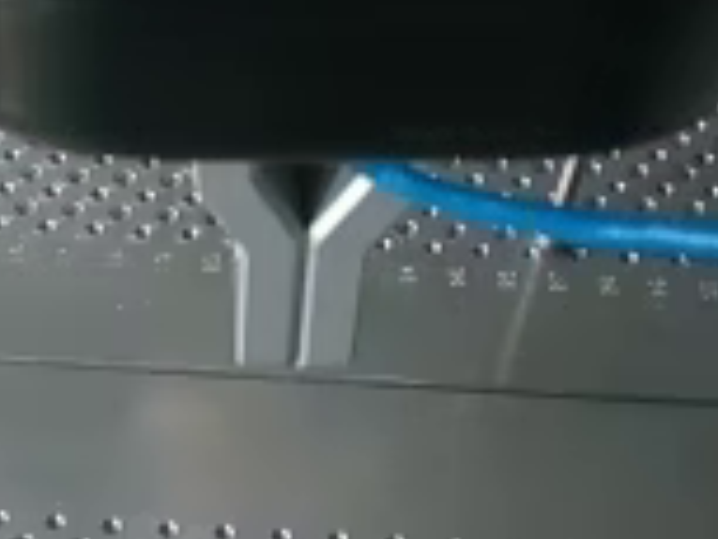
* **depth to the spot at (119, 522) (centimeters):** 49.4
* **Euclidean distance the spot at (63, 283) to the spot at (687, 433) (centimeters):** 24.5
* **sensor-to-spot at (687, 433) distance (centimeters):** 54.7
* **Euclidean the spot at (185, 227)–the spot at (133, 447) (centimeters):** 11.0
